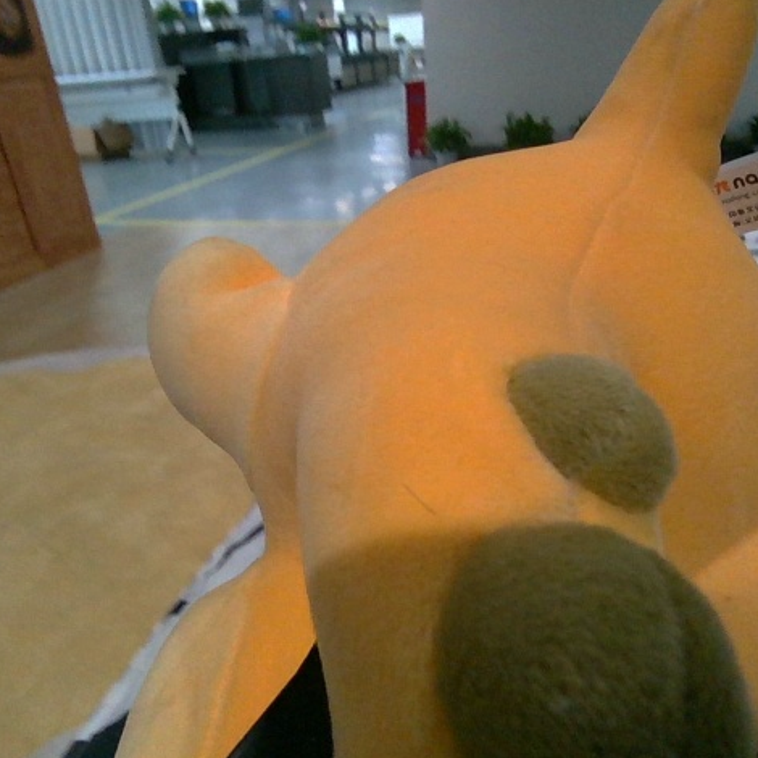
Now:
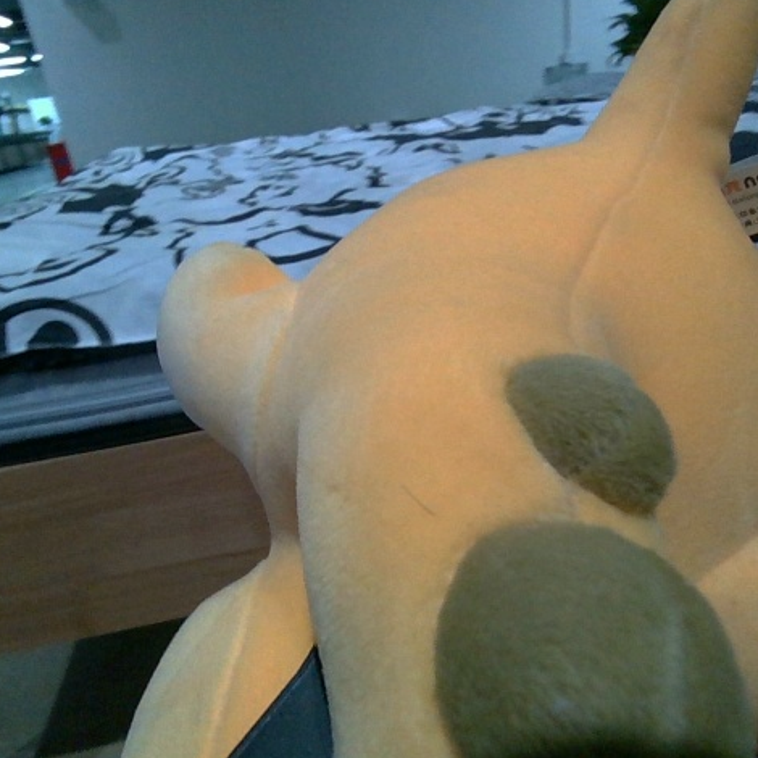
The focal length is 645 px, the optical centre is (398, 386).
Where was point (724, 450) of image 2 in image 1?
moved
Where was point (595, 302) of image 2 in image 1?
moved
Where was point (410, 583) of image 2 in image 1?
moved
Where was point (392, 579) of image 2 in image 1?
moved
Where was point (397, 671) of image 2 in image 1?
moved
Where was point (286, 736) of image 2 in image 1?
on the gripper
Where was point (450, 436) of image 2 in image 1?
moved
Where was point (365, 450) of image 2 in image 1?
moved
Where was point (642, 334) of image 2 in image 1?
moved
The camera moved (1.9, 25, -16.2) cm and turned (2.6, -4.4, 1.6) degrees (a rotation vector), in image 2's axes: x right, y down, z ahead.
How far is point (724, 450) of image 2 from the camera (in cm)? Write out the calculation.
Match in image 1: it moved, so can't triangulate
Depth by eye ≈ 11.5 cm
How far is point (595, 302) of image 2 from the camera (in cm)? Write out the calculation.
Match in image 1: it moved, so can't triangulate
Depth by eye ≈ 11.3 cm
